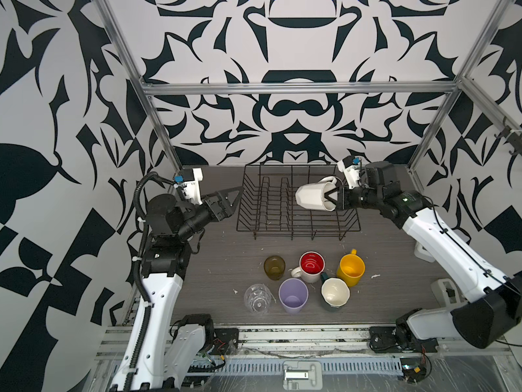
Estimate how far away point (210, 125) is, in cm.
110.7
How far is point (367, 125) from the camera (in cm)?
111.3
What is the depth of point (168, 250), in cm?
51.1
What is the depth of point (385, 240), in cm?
98.0
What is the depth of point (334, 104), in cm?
103.2
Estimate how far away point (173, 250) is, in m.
0.507
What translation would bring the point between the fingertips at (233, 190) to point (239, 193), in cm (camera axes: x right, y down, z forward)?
2.6, 0.8, -4.9
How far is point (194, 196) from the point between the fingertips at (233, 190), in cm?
11.1
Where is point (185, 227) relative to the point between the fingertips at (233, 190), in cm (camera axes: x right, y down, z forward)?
-8.6, 8.4, -11.3
